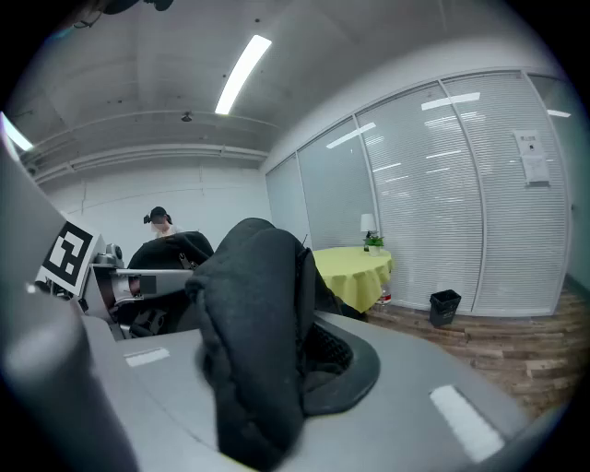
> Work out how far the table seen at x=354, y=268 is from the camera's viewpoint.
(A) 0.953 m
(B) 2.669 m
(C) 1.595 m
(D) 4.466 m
A
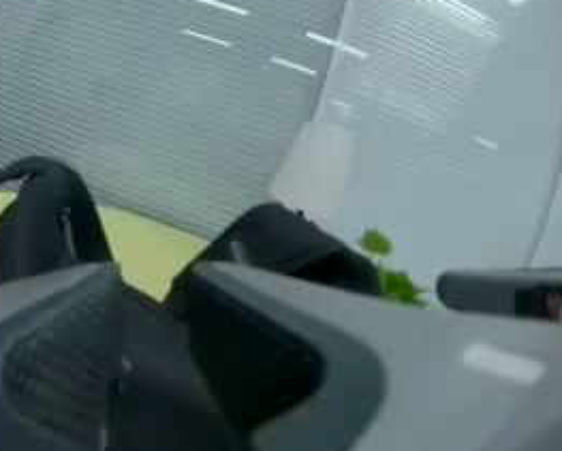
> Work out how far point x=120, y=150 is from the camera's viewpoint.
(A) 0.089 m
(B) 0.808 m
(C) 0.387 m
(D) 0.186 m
B
